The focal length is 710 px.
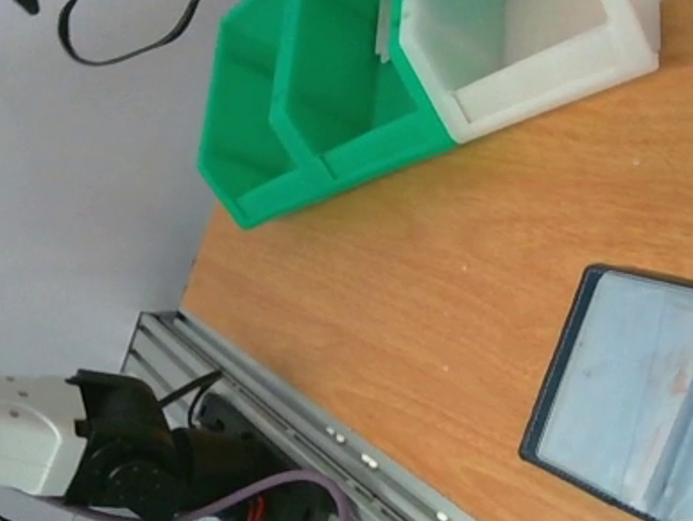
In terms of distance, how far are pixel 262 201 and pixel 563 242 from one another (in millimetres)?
259

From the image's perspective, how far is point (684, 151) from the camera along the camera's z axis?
33.3 cm

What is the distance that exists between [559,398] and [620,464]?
44 millimetres

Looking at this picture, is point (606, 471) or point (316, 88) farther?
point (316, 88)

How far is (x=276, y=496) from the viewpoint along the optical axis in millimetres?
479

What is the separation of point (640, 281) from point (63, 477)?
34.6 centimetres

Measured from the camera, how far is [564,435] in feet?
1.082

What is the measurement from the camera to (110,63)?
27.92 inches

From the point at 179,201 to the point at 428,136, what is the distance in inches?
16.82

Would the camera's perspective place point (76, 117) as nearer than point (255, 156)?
No

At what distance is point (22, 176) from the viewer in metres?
0.690

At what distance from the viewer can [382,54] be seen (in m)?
0.539

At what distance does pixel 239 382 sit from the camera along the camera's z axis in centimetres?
59.5

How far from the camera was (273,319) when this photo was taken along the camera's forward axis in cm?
57.7

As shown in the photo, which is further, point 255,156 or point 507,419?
point 255,156

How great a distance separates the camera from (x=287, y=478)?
0.466 m

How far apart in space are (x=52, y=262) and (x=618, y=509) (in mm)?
606

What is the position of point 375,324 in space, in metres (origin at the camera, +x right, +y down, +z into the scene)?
(0.019, 0.044, 0.474)

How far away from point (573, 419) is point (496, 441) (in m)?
0.054

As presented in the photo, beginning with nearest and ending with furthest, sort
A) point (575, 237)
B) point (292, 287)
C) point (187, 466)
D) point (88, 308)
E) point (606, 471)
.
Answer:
point (606, 471)
point (575, 237)
point (187, 466)
point (292, 287)
point (88, 308)

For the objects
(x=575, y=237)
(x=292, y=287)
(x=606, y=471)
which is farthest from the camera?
(x=292, y=287)

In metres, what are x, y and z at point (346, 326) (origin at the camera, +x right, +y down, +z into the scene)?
(0.000, 0.047, 0.498)

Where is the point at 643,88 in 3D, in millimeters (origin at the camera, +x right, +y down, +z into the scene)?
(149, -86, 360)
